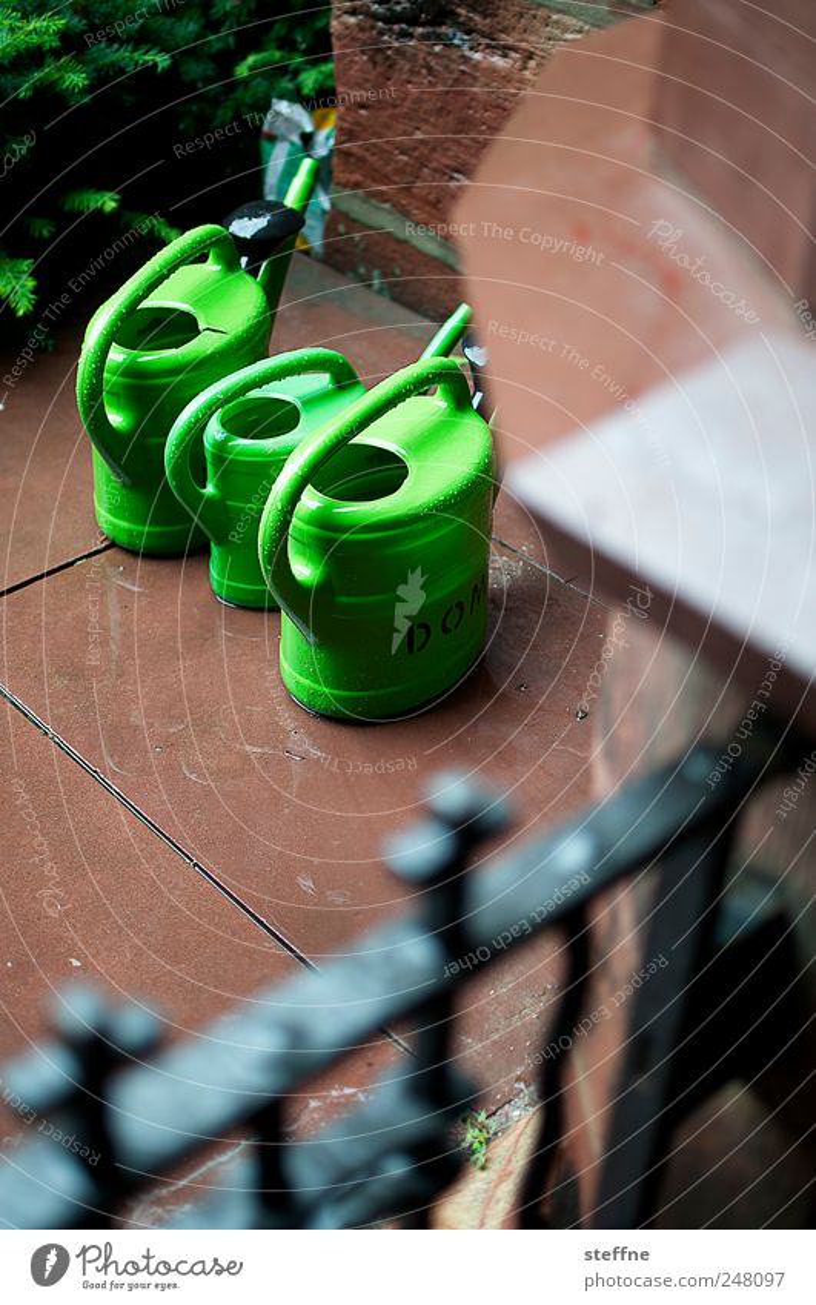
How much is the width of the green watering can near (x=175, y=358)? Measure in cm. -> 16.4 centimetres
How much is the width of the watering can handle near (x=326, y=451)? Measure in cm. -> 3.0 centimetres
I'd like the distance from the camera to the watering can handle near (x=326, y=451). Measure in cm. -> 230.0 centimetres
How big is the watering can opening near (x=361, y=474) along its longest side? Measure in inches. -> 4.2 inches
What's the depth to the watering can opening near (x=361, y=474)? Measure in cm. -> 251.6 centimetres
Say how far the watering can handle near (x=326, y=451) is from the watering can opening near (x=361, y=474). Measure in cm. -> 21.8 centimetres
